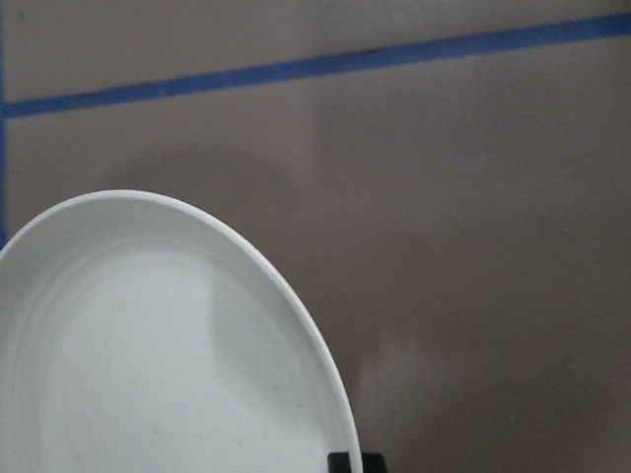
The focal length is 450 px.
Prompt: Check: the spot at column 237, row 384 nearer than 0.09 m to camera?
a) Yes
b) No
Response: b

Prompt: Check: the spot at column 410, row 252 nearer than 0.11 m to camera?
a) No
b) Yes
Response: a

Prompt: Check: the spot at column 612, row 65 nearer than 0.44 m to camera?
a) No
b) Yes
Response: b

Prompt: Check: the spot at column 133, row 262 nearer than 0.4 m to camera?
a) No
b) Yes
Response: b

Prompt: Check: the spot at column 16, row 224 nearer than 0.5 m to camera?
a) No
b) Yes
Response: b

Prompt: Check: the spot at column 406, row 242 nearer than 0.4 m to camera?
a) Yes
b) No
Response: a

